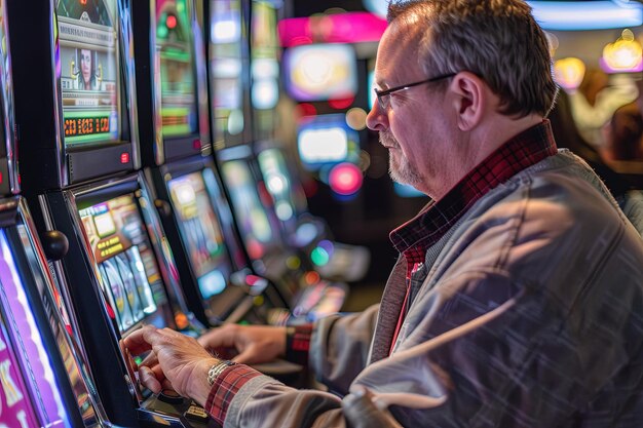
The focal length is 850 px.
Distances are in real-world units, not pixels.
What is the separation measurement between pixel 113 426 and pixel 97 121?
2.98 ft

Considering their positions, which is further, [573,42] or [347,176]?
[573,42]

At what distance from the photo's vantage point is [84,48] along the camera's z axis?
238 cm

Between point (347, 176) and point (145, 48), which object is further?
point (347, 176)

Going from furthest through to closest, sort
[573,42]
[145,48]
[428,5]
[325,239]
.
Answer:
[573,42] → [325,239] → [145,48] → [428,5]

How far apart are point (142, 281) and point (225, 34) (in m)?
1.76

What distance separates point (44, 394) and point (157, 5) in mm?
1625

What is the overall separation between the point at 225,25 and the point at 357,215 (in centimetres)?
313

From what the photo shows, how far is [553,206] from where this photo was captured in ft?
5.00

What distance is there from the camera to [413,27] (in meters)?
1.73

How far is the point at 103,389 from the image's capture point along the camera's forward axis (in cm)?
214

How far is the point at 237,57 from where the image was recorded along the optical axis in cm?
427

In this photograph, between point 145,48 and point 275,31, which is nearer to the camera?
point 145,48

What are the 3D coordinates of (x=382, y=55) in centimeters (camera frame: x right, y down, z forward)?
(13, -34, 182)

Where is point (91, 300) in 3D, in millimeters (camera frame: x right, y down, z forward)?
(-583, 219, 2170)

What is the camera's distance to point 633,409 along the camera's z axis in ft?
5.15

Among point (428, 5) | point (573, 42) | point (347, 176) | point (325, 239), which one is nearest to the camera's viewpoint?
point (428, 5)

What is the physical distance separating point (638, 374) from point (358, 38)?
5.63 m

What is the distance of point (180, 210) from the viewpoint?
3.13 m

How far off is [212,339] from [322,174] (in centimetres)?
446

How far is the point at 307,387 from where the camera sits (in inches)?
89.2

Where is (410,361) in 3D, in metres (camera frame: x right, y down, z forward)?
(0.15, 0.25, 1.46)

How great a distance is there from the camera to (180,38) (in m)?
3.24
